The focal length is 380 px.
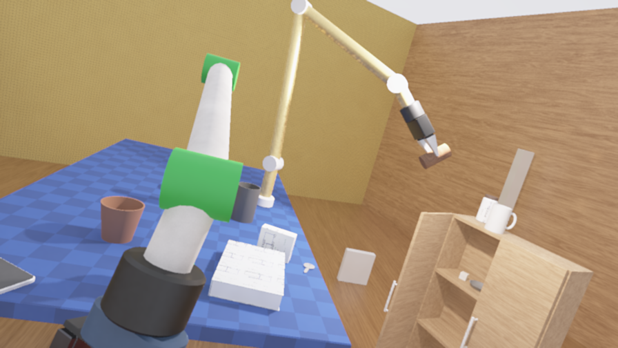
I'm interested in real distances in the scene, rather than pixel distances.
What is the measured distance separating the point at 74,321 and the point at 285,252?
62.9cm

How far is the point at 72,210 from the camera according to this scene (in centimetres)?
89.6

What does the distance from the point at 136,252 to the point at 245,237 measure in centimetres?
72.5

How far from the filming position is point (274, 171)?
1319 millimetres

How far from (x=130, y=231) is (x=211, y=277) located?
207 millimetres

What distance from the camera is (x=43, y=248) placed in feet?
2.326

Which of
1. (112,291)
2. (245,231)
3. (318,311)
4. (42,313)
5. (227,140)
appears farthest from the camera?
(245,231)

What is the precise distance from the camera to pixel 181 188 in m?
0.291

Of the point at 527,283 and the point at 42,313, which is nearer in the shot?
the point at 42,313

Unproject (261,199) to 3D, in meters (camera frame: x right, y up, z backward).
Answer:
(-0.165, -0.091, -1.319)

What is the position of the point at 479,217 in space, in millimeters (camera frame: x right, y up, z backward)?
(790, -200, -1751)

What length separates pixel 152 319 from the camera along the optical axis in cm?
28.0

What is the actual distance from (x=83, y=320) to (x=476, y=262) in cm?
181.2

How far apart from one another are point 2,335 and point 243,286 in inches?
53.70

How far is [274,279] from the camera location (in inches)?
30.15

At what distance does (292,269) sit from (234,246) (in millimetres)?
152

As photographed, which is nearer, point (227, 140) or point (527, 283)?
point (227, 140)

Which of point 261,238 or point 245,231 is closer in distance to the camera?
point 261,238

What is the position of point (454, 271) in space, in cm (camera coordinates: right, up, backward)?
(71.7, -47.6, -185.1)

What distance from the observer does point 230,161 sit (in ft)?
1.036

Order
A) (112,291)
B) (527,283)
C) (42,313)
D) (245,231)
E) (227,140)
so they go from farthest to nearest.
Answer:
(527,283) > (245,231) > (42,313) > (227,140) > (112,291)

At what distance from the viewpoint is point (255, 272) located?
2.536 feet

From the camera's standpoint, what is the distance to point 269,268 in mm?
808
